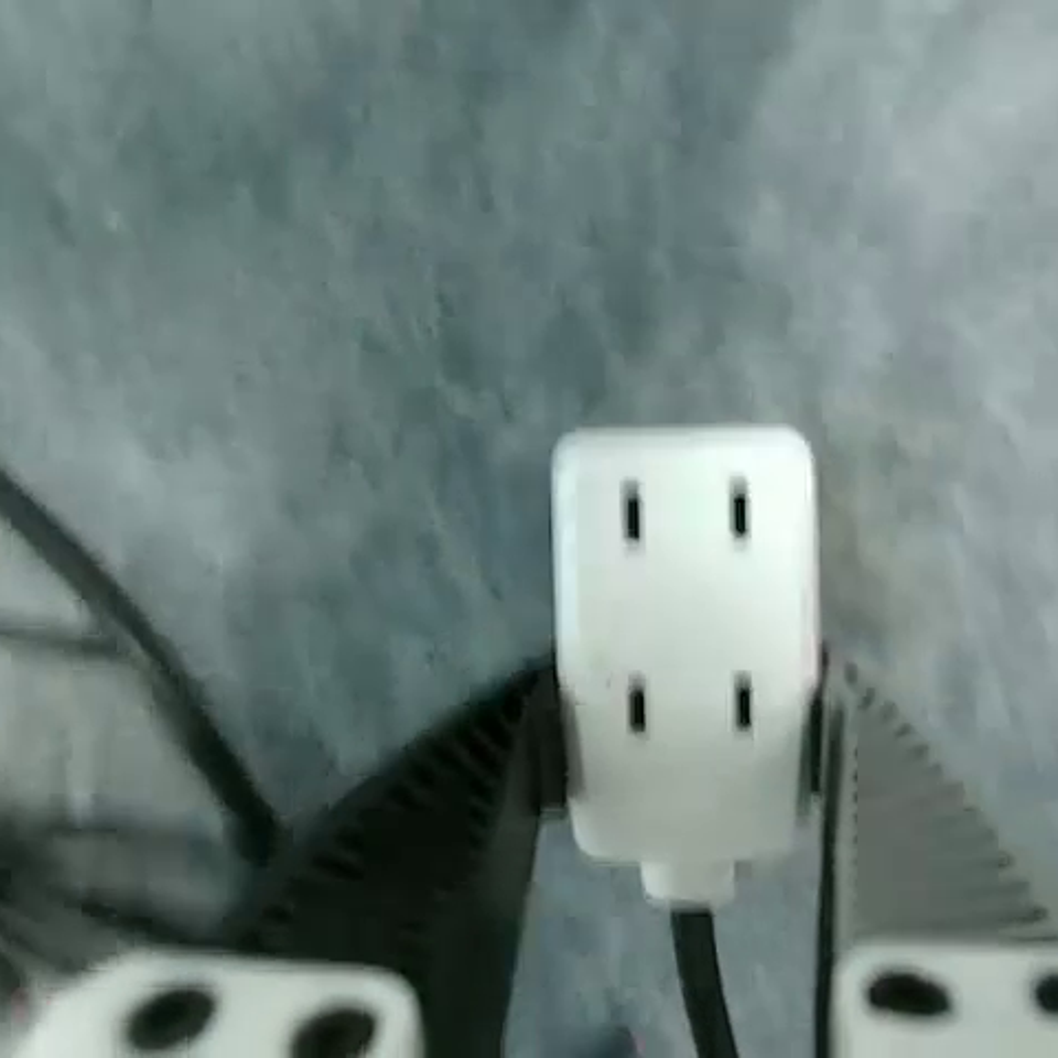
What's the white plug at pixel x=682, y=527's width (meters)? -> 0.032 meters
